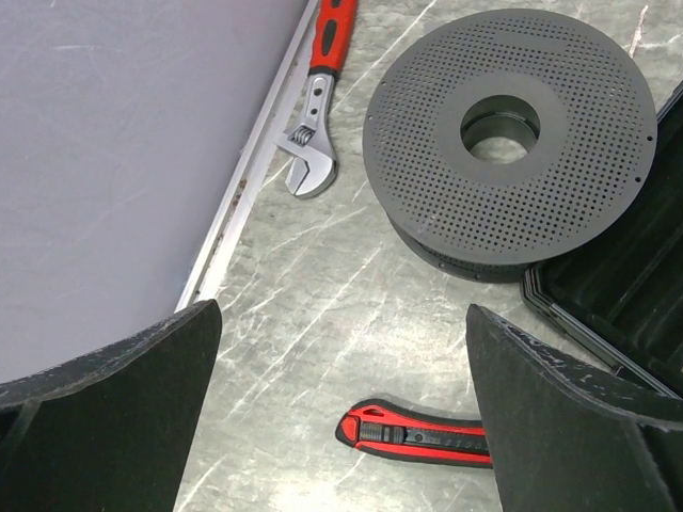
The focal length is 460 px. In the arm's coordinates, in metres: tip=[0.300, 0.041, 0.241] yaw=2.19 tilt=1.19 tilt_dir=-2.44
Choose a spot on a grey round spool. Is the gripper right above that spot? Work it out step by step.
Grey round spool: at (520, 75)
Where the gripper would land: (411, 365)
Error right in the image ~ 0.091 m
Error up in the image ~ 0.199 m
Image right, in the arm's axes = (cos(yaw), sin(yaw)) = (cos(2.19), sin(2.19)) = (-0.580, 0.814)
Image up, in the arm's axes = (-sin(yaw), cos(yaw)) = (-0.814, -0.580)
Move = error right * image right + error up * image up = 0.091 * (-0.580, 0.814) + 0.199 * (-0.814, -0.580) = (-0.215, -0.041) m
Target = tip + move = (0.300, 0.041) + (-0.215, -0.041) = (0.085, 0.000) m
Length of the move = sqrt((-0.215)**2 + (-0.041)**2) = 0.219 m
Lined up (within 0.02 m)? 0.219 >= 0.02, so no
